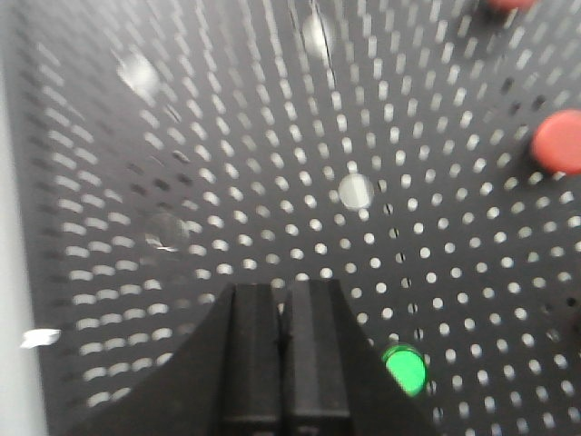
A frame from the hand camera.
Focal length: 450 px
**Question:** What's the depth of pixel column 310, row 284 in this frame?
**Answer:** Approx. 10.6 cm.

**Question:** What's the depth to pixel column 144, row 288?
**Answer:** Approx. 28.2 cm.

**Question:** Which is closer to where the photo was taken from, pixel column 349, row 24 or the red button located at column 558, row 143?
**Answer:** The red button located at column 558, row 143.

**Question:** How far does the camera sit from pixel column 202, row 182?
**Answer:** Approx. 29.0 cm.

